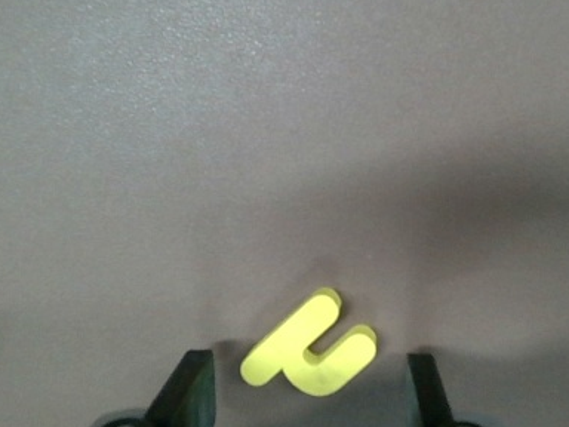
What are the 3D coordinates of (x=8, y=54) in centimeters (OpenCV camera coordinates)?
(-7.9, -4.6, 17.0)

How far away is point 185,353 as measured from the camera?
158 mm

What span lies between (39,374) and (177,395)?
0.069 meters

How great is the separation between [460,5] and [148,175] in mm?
98

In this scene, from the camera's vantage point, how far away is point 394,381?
16.3 cm

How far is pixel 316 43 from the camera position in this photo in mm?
152

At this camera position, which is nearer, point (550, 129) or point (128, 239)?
point (550, 129)

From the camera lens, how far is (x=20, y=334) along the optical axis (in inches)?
7.25

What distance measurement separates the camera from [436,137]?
0.490ft

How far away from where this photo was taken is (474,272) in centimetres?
15.3

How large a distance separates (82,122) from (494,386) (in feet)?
0.454

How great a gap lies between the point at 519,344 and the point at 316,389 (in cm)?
5.7

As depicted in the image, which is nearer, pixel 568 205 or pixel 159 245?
pixel 568 205

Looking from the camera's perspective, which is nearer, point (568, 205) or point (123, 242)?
point (568, 205)

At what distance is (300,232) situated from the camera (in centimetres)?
16.2

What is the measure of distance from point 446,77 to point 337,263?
59 millimetres

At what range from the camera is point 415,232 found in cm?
15.5

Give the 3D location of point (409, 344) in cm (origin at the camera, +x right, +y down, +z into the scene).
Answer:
(3.5, 3.7, 16.1)

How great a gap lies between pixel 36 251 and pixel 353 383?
101 millimetres

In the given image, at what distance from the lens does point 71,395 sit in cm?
18.4

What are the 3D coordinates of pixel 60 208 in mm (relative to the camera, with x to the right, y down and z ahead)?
(-65, -2, 175)
